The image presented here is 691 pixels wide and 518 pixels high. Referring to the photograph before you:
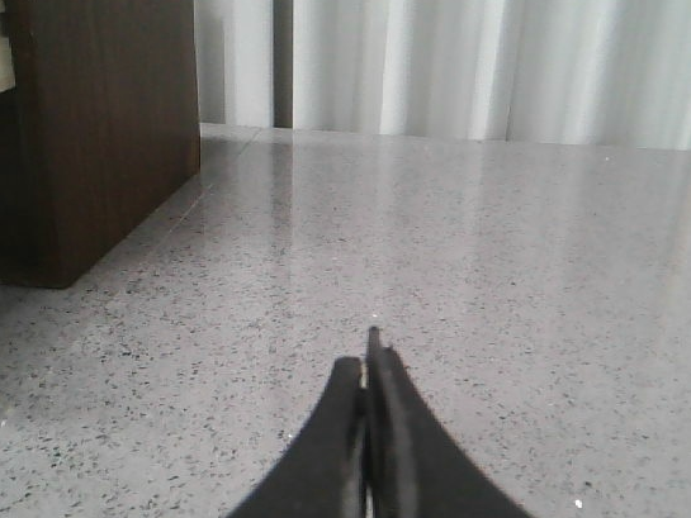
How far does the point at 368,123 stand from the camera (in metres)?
0.781

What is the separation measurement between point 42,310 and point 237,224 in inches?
6.34

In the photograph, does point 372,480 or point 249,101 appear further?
point 249,101

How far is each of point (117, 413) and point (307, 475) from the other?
0.216 m

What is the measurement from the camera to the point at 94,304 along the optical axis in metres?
0.351

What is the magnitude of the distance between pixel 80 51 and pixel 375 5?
0.445m

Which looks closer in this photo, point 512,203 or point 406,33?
point 512,203

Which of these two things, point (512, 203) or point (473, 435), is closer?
point (473, 435)

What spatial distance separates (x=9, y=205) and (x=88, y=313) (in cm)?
7.3

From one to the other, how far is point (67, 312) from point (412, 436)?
30.3cm

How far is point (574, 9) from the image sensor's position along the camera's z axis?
70.9cm

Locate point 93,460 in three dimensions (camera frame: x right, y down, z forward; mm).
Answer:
(-95, 76, 244)

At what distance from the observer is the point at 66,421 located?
0.864ft

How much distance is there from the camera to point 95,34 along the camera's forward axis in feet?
1.198

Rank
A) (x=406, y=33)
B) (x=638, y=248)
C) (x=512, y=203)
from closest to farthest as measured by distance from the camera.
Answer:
(x=638, y=248), (x=512, y=203), (x=406, y=33)

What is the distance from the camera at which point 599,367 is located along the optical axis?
314 millimetres

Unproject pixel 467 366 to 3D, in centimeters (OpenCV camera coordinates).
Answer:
(6.0, 5.3, 31.0)

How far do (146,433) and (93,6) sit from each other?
0.248 meters

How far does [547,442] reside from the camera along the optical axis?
26.2 cm

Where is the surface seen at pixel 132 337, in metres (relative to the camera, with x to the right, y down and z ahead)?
(-0.108, 0.040, 0.322)

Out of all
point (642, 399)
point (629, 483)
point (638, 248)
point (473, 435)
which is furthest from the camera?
point (638, 248)

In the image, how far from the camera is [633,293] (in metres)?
0.394

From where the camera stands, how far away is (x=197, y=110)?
0.563 m
